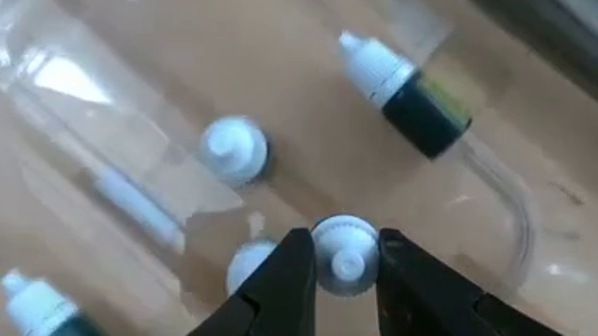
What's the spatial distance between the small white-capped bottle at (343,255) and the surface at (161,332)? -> About 9.8 cm
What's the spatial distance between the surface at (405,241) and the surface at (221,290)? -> About 9.0 cm
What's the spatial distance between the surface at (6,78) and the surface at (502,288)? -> About 18.5 cm
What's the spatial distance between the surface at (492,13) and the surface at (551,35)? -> About 2.0 cm
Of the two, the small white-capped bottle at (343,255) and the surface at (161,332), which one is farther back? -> The surface at (161,332)
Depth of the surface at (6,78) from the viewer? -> About 17.9 cm
